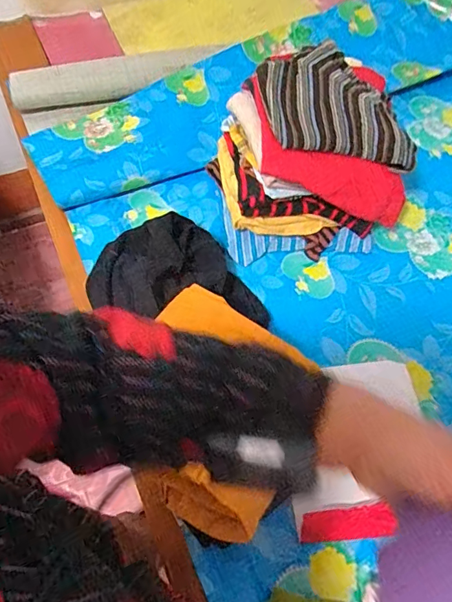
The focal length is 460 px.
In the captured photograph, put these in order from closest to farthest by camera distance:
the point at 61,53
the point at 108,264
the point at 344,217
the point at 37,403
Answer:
the point at 37,403 < the point at 108,264 < the point at 344,217 < the point at 61,53

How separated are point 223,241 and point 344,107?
308mm

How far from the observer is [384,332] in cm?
80.4

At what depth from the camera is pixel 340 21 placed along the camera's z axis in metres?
1.097

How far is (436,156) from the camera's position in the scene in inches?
40.03

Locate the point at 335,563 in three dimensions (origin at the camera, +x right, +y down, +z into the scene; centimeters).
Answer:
(15.5, 37.1, 63.1)

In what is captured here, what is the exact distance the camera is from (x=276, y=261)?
864 mm

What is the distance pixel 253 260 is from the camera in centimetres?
85.5

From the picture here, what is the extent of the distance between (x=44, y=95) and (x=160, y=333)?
85.2 cm

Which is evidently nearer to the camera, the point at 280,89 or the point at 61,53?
the point at 280,89

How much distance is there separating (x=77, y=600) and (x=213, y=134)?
0.916 meters

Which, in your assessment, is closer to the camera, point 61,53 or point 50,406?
point 50,406

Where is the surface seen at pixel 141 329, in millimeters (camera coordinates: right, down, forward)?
(-58, 20, 317)

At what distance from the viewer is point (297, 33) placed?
3.528ft

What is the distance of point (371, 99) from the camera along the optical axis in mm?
780

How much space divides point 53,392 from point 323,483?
0.485 meters

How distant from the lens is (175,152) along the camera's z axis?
37.04 inches

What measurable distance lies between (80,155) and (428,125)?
784mm

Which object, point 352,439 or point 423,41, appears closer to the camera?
point 352,439

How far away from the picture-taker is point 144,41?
3.968 feet

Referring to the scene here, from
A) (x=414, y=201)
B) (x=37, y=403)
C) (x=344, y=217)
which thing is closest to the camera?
(x=37, y=403)

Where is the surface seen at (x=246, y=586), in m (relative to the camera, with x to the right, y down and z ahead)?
(0.027, 0.391, 0.611)

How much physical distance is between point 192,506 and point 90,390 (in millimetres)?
317
